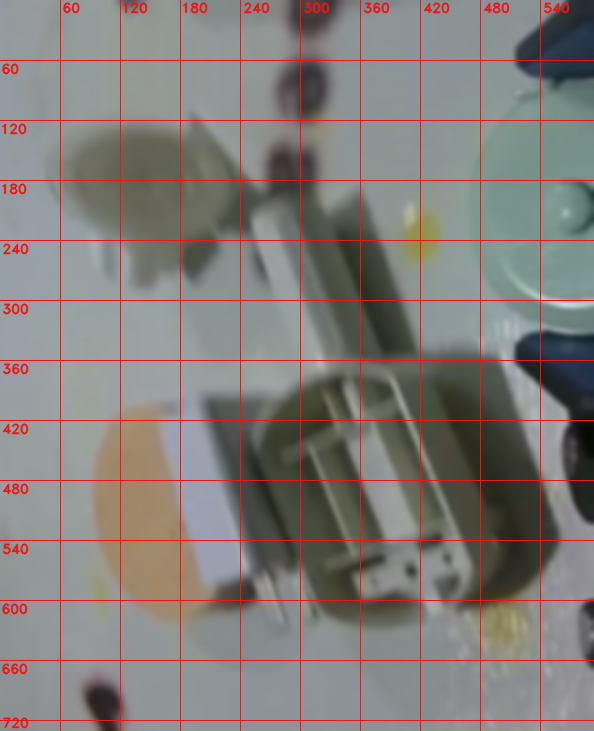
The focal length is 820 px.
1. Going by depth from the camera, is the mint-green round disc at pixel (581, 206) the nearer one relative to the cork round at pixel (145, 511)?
yep
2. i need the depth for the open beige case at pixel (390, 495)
The distance between the camera and the open beige case at pixel (390, 495) comes out to 18.4 centimeters.
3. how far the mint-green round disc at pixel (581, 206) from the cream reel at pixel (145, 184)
Between the mint-green round disc at pixel (581, 206) and the cream reel at pixel (145, 184), the distance is 14.1 centimeters.
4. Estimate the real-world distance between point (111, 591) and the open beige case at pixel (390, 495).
From point (111, 591) to the open beige case at pixel (390, 495) it is 14.7 centimeters.
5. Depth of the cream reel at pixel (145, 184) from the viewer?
The cream reel at pixel (145, 184) is at a depth of 23.1 centimeters.
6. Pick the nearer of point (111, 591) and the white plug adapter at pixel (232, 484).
Between the white plug adapter at pixel (232, 484) and point (111, 591), the nearer to the camera turns out to be the white plug adapter at pixel (232, 484).
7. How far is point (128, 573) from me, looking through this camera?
Point (128, 573) is at a depth of 25.3 centimeters.
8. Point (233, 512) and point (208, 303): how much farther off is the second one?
Compared with point (233, 512), point (208, 303) is farther from the lens by 5.7 centimeters.
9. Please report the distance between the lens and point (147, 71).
Relative to the camera, point (147, 71) sits at a depth of 27.5 centimeters.
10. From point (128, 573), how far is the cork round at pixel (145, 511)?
The distance from point (128, 573) to the cork round at pixel (145, 511) is 2.5 centimeters.
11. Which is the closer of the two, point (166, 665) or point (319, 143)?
Weighing point (166, 665) against point (319, 143) for camera distance, the nearer is point (319, 143).
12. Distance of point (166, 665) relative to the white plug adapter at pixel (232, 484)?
A string stretched from the white plug adapter at pixel (232, 484) to point (166, 665) would measure 10.9 centimeters.
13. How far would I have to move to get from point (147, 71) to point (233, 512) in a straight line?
Measured in 3D, the distance from point (147, 71) to point (233, 512) is 16.6 centimeters.
